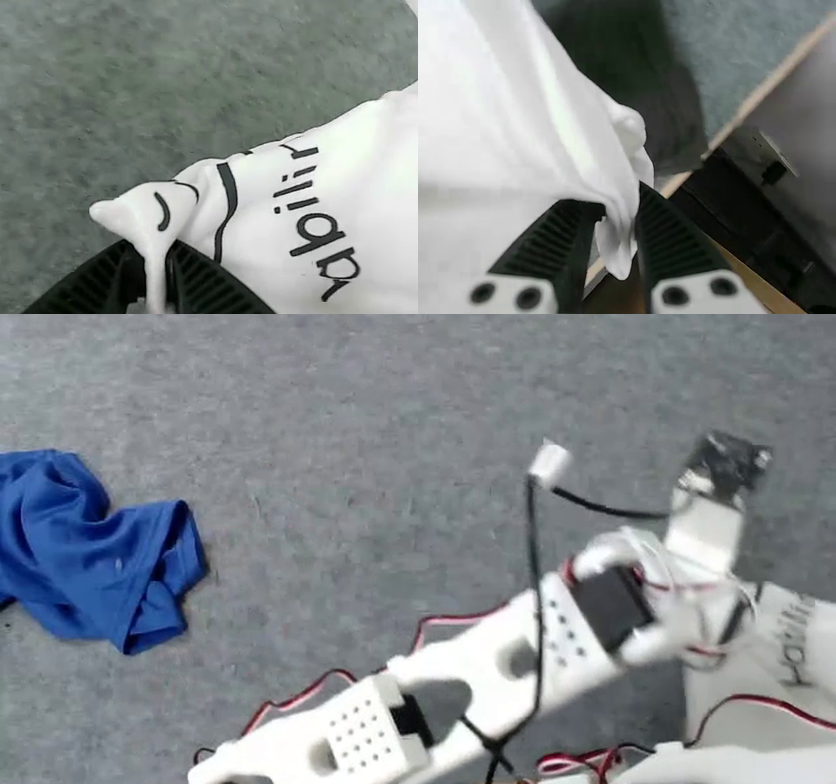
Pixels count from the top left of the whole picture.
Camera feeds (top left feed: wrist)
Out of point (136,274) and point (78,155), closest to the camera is point (136,274).
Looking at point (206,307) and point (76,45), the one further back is point (76,45).
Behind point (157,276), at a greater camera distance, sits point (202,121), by 17.6 centimeters.
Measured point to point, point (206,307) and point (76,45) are 22.5 centimeters apart.
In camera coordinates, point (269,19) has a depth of 34.4 centimeters.
